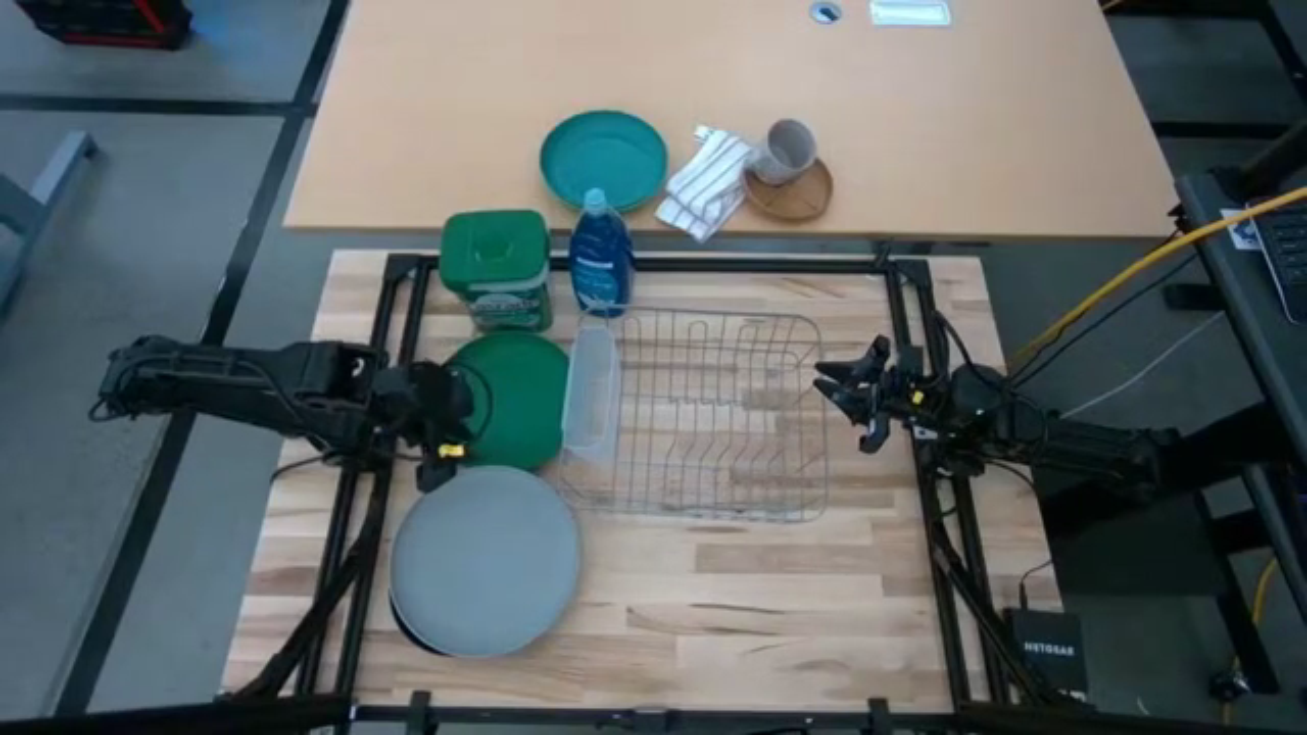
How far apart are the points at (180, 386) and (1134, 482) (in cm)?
125.1
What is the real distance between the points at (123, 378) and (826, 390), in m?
0.86
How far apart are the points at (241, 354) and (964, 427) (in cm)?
89.2
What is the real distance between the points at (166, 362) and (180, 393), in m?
0.09
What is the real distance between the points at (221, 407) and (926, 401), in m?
0.91
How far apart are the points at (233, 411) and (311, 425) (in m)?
0.09
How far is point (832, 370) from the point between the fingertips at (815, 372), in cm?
2.8
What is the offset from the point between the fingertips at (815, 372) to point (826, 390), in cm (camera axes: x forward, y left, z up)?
-1.5, -1.0, -2.5
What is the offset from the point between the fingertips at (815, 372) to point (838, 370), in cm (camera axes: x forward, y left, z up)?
0.9, -3.3, 0.3
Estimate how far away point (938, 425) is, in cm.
86.2
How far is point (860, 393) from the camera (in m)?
0.85
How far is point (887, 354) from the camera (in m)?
0.91
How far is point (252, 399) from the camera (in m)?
0.85
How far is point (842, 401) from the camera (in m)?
0.88
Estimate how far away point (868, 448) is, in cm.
83.2
